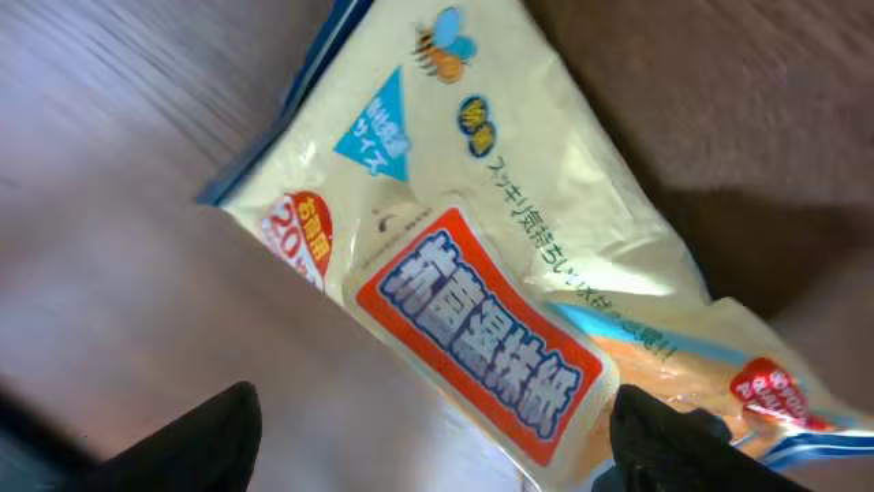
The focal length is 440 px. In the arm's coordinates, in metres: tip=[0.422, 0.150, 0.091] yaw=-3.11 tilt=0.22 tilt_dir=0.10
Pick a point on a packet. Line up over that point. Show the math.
Packet: at (441, 196)
Where the gripper would land: (471, 280)
Error right in the picture ≈ -0.011 m
Error up in the picture ≈ 0.025 m
Picture right, in the arm's axes = (cos(yaw), sin(yaw)) = (cos(-3.11), sin(-3.11)) = (-1.000, -0.032)
Picture up, in the arm's axes = (-sin(yaw), cos(yaw)) = (0.032, -1.000)
Move = error right * picture right + error up * picture up = -0.011 * (-1.000, -0.032) + 0.025 * (0.032, -1.000) = (0.012, -0.025) m
Goal = tip + move = (0.422, 0.150) + (0.012, -0.025) = (0.434, 0.125) m
Distance to move = sqrt(0.012^2 + (-0.025)^2) = 0.028 m
Lined up before the move (within 0.02 m)? 0.028 >= 0.02, so no
